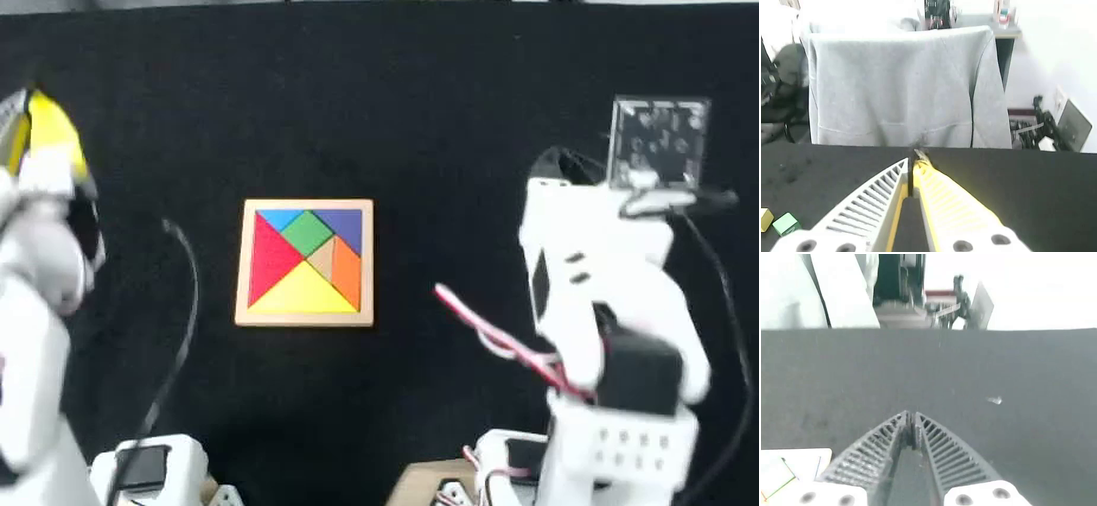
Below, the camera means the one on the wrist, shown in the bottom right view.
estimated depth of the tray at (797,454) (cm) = 31.5
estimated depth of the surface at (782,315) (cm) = 61.4
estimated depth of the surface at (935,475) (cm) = 8.6
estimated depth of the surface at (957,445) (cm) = 9.7
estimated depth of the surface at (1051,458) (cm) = 31.7
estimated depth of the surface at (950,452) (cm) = 9.5
